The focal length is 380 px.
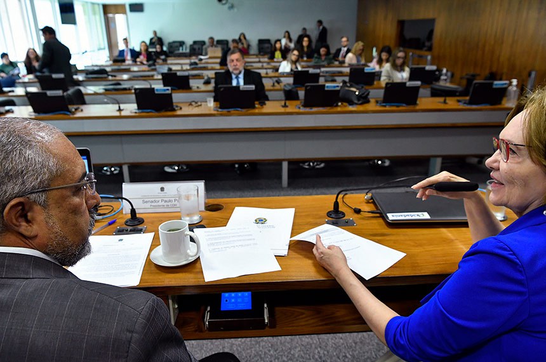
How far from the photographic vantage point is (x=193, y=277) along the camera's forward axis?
101 centimetres

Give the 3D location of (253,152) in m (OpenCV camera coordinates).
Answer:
(-0.18, -0.26, 3.46)

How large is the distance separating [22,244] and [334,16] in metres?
14.0

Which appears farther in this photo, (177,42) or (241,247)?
(177,42)

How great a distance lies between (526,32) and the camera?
5238mm

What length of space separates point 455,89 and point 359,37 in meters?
9.66

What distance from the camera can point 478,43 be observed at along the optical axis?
21.0 ft

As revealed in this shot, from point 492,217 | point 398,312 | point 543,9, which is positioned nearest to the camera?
point 492,217

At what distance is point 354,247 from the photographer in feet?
3.75

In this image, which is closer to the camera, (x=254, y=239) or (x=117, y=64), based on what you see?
(x=254, y=239)

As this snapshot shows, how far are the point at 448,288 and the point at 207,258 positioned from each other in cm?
64

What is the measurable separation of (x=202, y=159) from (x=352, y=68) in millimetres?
2578

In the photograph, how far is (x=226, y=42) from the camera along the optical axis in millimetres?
12742

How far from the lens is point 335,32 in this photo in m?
13.3

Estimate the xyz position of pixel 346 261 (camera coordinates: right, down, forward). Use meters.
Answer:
(0.20, 0.22, 1.03)

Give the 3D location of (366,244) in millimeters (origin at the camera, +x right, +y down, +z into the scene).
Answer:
(287, 193, 1161)

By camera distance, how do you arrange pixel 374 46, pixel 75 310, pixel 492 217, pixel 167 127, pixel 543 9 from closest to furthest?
1. pixel 75 310
2. pixel 492 217
3. pixel 167 127
4. pixel 543 9
5. pixel 374 46

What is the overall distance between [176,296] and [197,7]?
46.1ft

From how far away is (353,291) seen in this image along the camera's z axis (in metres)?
0.94

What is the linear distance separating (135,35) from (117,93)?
35.1 ft

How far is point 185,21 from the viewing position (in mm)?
13742

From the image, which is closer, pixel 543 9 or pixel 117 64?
pixel 543 9

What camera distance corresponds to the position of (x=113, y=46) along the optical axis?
51.2 feet
